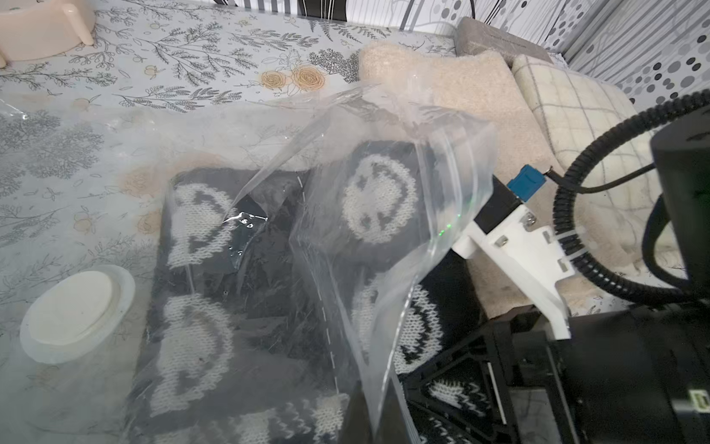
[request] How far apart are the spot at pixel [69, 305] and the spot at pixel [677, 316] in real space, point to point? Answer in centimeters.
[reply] 34.4
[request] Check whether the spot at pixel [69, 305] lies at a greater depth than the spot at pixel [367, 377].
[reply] yes
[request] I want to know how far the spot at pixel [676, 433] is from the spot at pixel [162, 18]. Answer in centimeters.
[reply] 51.2
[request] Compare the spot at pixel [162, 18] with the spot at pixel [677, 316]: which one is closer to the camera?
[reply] spot at pixel [677, 316]
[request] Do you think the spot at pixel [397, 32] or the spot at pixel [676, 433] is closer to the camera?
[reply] spot at pixel [676, 433]
